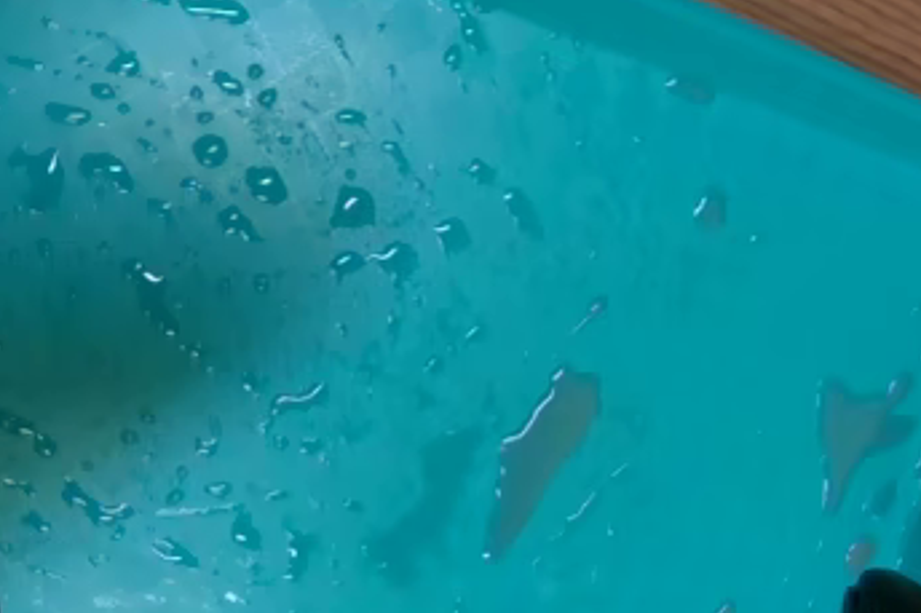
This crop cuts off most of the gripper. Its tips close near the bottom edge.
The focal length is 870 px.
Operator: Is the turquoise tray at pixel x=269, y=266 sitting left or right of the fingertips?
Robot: left
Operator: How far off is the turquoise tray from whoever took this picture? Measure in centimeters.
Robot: 20.4
